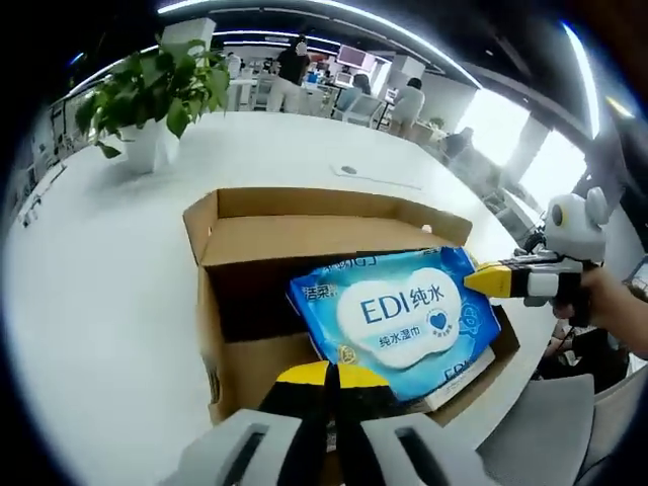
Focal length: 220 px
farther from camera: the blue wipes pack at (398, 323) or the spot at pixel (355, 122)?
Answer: the spot at pixel (355, 122)
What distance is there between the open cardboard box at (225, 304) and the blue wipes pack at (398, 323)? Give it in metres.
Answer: 0.138 m
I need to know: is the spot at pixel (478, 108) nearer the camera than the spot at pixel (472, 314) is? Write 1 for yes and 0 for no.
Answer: 0
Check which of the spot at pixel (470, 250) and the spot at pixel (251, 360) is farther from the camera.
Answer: the spot at pixel (470, 250)
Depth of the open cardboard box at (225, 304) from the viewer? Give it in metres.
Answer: 0.161 m
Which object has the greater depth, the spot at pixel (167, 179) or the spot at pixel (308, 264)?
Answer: the spot at pixel (167, 179)
